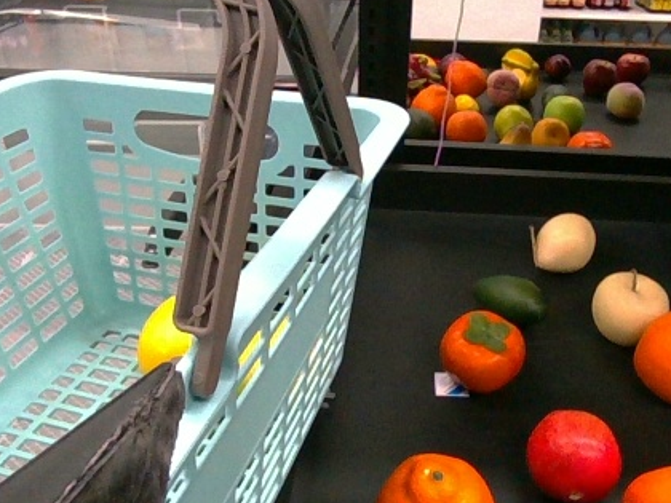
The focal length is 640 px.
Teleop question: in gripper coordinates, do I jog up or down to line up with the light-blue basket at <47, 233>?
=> down
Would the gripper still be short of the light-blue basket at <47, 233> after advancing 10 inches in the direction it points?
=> yes
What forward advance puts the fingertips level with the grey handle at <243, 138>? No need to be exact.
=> 4 inches
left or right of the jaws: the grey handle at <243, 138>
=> left
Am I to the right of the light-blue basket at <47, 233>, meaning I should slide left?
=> yes
